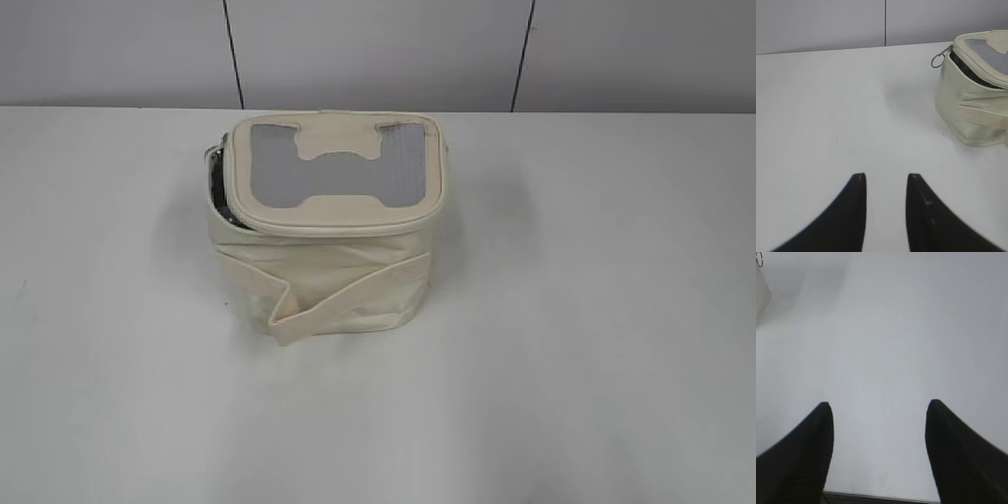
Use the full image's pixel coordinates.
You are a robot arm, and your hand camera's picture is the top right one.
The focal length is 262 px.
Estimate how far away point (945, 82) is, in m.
0.458
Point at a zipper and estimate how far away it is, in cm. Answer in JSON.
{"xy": [977, 74], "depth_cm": 37.2}
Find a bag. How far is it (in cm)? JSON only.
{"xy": [992, 90], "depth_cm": 36.0}
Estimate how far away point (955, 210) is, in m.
0.370
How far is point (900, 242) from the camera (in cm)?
34.0
